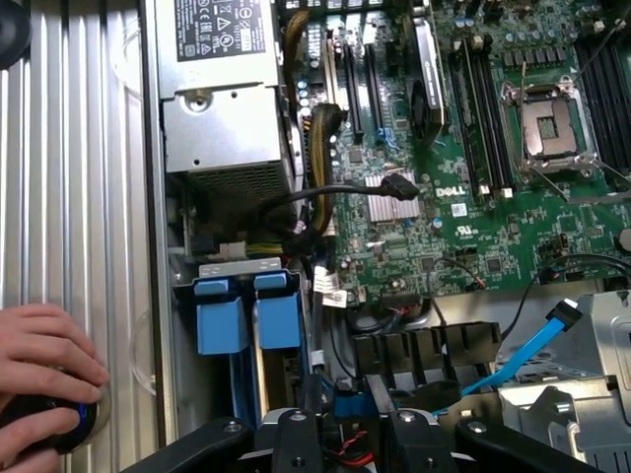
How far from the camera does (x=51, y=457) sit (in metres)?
0.291

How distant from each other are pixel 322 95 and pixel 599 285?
0.313m

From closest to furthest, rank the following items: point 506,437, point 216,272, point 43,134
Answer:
point 506,437 → point 216,272 → point 43,134

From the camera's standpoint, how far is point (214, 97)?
216 mm

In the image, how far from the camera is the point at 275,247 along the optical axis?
280 millimetres

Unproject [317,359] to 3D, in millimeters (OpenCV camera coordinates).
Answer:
(2, 77, 254)

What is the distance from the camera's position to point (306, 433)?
9.1 centimetres

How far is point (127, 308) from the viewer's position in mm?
369

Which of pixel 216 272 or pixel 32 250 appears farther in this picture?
pixel 32 250

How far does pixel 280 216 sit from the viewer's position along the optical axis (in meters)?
0.327

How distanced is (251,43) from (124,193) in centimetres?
23.8

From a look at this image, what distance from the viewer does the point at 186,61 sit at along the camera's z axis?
0.711 ft

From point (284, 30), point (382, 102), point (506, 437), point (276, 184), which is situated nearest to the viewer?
point (506, 437)

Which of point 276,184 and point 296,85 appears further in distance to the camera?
point 296,85

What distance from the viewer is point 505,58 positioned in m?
0.372

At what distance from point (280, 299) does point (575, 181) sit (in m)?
0.312

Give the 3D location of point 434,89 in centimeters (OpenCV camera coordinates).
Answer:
(9.2, -11.7, 29.6)

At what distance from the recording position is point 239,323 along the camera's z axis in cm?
20.8

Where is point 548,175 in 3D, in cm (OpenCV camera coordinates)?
(21.7, -6.1, 35.7)

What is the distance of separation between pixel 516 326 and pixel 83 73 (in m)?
0.502

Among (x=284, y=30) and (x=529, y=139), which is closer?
(x=284, y=30)

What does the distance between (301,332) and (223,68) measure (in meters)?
0.153

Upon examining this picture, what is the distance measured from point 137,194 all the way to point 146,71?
7.80 inches
